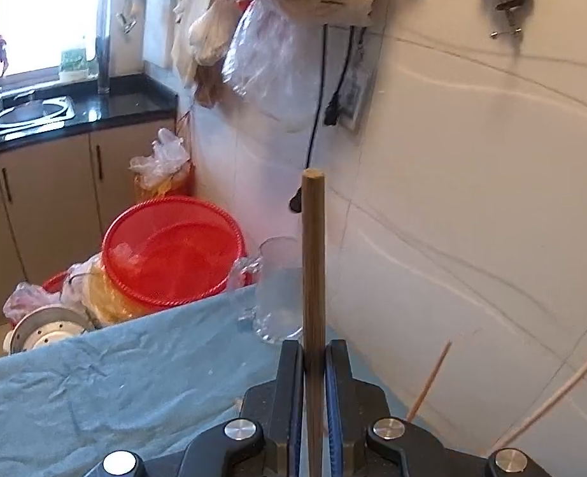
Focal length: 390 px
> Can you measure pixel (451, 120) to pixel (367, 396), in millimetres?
486 mm.
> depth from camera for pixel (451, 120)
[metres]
0.487 m.
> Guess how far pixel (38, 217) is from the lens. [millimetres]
1245 mm.
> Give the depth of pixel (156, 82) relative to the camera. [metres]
1.547 m.
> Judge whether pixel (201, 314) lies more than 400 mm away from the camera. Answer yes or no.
Yes.
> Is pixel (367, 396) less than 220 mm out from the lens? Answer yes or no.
Yes.
